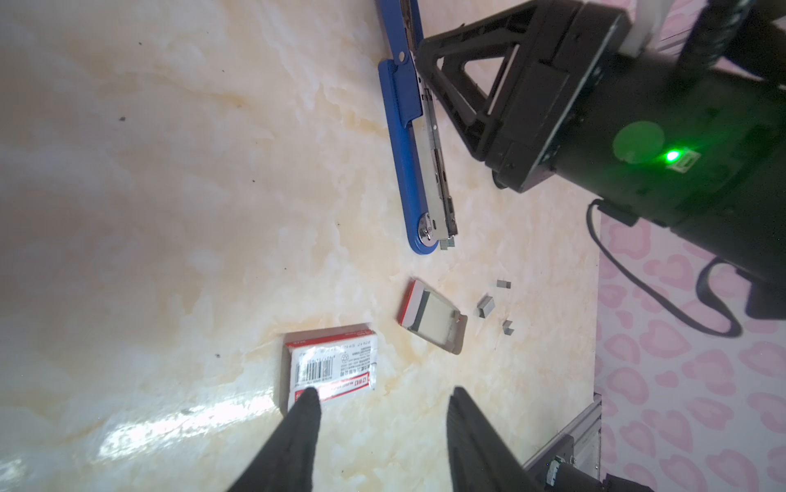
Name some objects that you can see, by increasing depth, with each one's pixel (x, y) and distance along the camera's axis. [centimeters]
red and white box: [338, 362]; 18.7 cm
blue stapler: [428, 212]; 23.7 cm
silver staple block: [486, 304]; 31.4 cm

